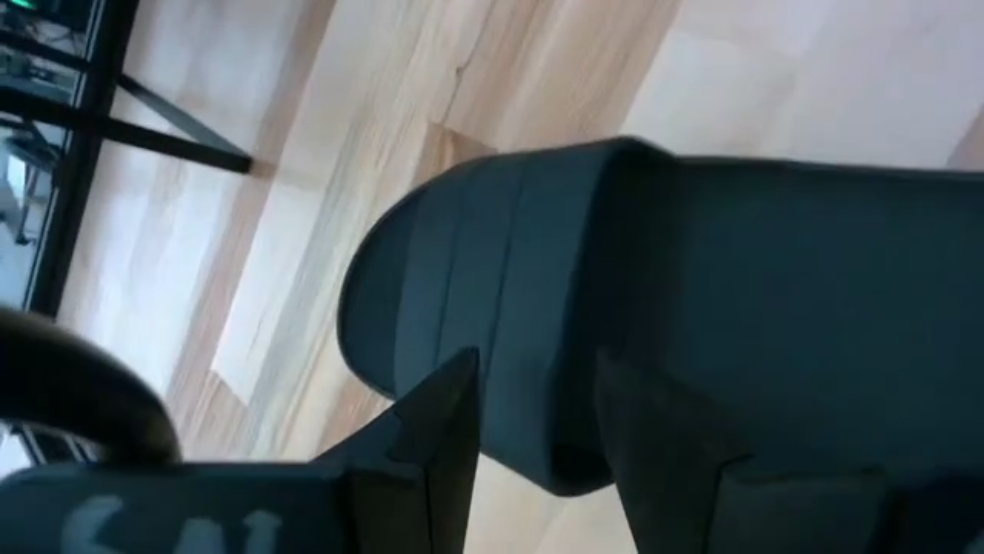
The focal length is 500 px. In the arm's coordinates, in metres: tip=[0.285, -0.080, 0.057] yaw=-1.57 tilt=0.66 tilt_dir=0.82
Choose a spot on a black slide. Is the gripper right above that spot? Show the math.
Black slide: pixel (774, 279)
Where the gripper would land: (555, 366)
Gap right in the image ≈ 0.046 m
Gap up in the image ≈ 0.020 m
Image right, in the arm's axes = (cos(yaw), sin(yaw)) = (cos(-1.57), sin(-1.57)) = (0.001, -1.000)
Image up, in the arm's axes = (-sin(yaw), cos(yaw)) = (1.000, 0.001)
Move = gap right × image right + gap up × image up = 0.046 × (0.001, -1.000) + 0.020 × (1.000, 0.001) = (0.020, -0.046) m
New position = tip + move = (0.285, -0.080) + (0.020, -0.046) = (0.305, -0.126) m
Distance to move = √(0.020² + (-0.046)²) = 0.050 m
Lined up (within 0.02 m)? 0.050 ≥ 0.02, so no
